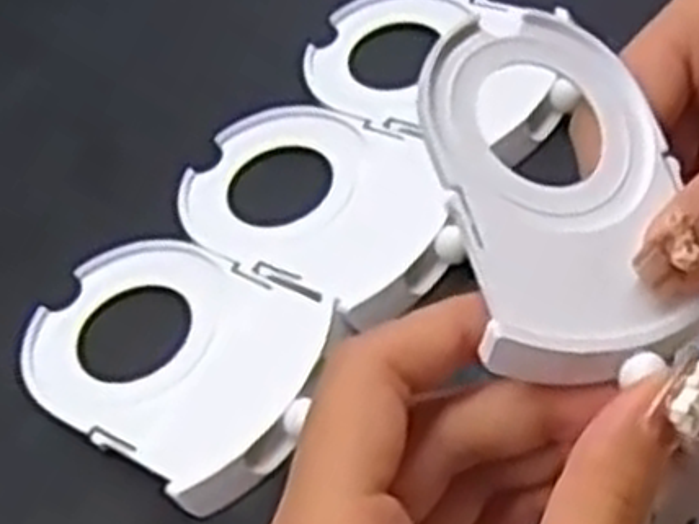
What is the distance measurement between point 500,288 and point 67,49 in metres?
0.210

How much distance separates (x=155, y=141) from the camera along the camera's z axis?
35.4 centimetres

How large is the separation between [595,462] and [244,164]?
0.159 meters

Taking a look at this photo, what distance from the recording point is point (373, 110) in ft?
1.128

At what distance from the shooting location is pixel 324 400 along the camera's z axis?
0.732ft

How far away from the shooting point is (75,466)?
0.975 ft

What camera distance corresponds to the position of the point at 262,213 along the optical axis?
0.332 m

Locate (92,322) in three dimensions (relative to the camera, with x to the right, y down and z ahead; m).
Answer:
(-0.063, 0.015, 0.323)

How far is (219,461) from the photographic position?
287mm

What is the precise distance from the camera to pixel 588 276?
0.232 m

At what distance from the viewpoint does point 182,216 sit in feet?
1.097

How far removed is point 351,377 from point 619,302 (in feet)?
0.176

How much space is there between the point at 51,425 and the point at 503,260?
0.130 metres

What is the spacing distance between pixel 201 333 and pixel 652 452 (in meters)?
0.132

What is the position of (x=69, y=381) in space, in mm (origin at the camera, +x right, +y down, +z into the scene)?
(-66, 29, 312)

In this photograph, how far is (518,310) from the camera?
0.733 feet

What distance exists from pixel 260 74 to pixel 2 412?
0.389 feet

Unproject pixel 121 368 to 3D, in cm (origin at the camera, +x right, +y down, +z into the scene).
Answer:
(-5.4, 2.6, 31.1)
